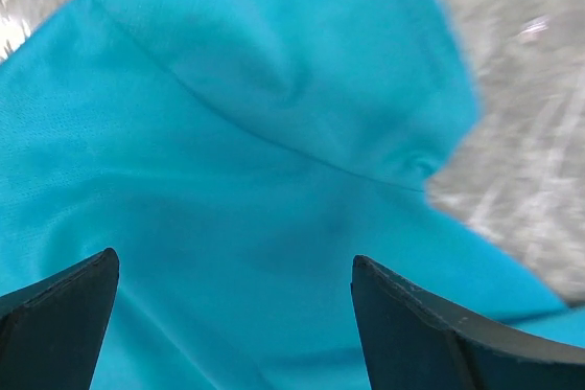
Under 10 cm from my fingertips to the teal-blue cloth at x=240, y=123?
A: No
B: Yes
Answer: B
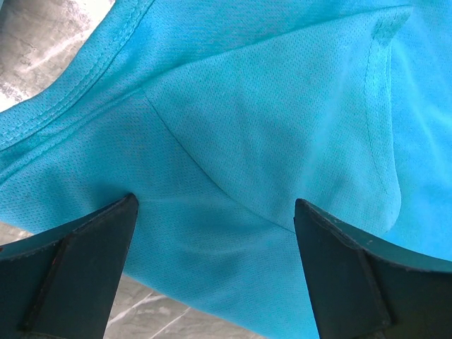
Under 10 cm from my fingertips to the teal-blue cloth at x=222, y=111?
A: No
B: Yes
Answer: B
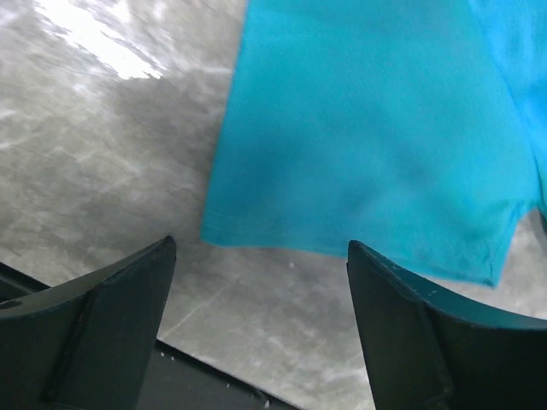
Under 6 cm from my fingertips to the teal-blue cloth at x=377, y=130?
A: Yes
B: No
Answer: B
